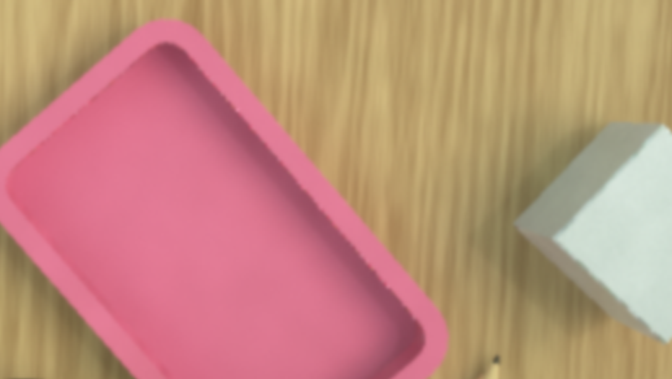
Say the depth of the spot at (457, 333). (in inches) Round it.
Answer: 15 in
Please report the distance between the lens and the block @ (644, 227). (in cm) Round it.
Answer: 34 cm
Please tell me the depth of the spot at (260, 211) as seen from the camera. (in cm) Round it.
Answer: 36 cm
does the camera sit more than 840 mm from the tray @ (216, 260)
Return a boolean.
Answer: False
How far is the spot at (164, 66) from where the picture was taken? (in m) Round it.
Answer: 0.36 m
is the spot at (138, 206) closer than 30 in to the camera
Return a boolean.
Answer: True
